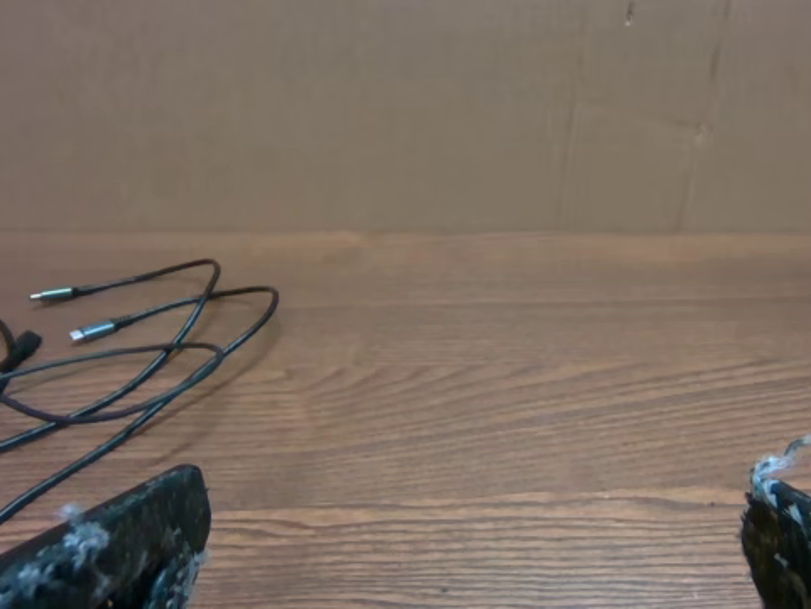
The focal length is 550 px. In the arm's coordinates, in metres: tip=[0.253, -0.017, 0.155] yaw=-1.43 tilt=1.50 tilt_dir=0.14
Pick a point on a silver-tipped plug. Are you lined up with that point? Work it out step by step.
Silver-tipped plug: at (95, 330)
Where the gripper would land if lowered straight down: below the picture
Error right in the picture ≈ -0.294 m
Error up in the picture ≈ 0.285 m
Picture right, in the arm's axes = (cos(yaw), sin(yaw)) = (cos(-1.43), sin(-1.43)) = (0.140, -0.990)
Picture up, in the arm's axes = (-sin(yaw), cos(yaw)) = (0.990, 0.140)
Move = error right × picture right + error up × picture up = -0.294 × (0.140, -0.990) + 0.285 × (0.990, 0.140) = (0.241, 0.331) m
Goal = tip + move = (0.253, -0.017) + (0.241, 0.331) = (0.494, 0.314) m
Length of the move = √(0.241² + 0.331²) = 0.409 m
Lined up (within 0.02 m)? 0.409 ≥ 0.02, so no
